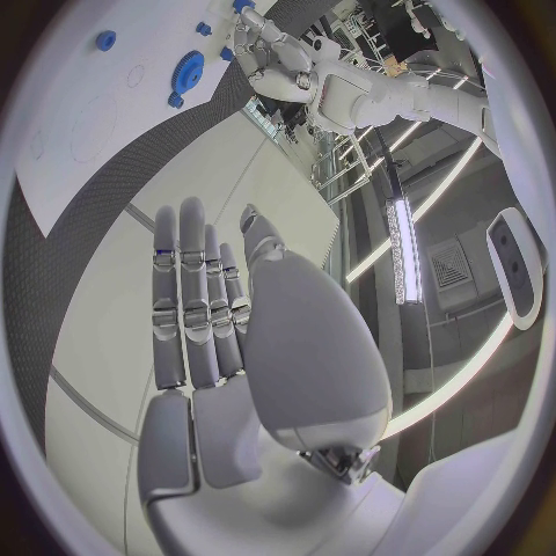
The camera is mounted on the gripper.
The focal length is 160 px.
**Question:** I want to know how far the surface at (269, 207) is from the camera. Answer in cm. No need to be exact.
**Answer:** 129 centimeters

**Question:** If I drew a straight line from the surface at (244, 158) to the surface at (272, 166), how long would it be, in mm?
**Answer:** 246 millimeters

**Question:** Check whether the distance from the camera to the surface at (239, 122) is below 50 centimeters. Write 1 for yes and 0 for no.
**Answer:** 0

